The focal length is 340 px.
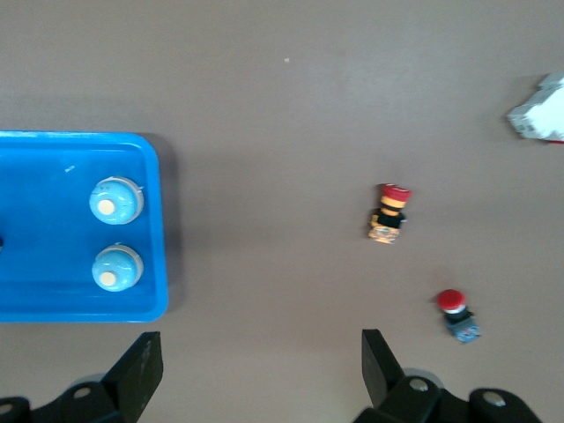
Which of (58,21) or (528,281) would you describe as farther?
(528,281)

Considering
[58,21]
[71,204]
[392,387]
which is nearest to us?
[392,387]

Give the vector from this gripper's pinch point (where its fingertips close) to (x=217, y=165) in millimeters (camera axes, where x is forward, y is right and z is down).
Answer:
(296, -79, -124)

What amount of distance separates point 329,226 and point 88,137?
0.33 m

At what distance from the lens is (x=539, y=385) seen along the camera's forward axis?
56.9 centimetres

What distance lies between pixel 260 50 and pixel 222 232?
245mm

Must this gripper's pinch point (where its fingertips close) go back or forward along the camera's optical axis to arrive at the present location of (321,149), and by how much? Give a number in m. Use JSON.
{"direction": "forward", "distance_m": 0.294}

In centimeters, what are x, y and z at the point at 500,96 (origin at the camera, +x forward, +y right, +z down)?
(44.7, 28.6, -15.4)

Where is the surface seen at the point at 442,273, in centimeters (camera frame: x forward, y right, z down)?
(51.1, 23.9, 9.1)

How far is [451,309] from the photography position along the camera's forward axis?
19.46 inches

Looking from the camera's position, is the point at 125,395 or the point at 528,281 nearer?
the point at 125,395

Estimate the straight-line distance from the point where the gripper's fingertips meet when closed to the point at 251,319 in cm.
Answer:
37.5

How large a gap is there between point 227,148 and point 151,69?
0.14m

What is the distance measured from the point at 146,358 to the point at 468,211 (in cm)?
48.0

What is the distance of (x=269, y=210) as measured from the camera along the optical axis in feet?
1.57

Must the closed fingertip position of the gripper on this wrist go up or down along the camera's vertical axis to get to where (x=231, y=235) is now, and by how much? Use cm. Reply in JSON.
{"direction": "up", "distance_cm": 2.7}

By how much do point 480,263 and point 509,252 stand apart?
4.5 cm

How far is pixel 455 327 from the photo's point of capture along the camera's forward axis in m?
0.51

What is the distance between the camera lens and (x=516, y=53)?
43.4cm

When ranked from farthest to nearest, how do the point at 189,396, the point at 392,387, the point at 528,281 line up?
1. the point at 189,396
2. the point at 528,281
3. the point at 392,387

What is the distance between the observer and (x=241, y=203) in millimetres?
474

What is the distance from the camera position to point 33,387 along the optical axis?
21.42 inches

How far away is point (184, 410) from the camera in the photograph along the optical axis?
1.847 feet

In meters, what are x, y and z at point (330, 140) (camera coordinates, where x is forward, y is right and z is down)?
(0.456, 0.061, -0.097)

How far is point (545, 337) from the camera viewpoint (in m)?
0.55

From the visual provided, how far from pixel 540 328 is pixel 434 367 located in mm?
179

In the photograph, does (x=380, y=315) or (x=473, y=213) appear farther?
(x=380, y=315)
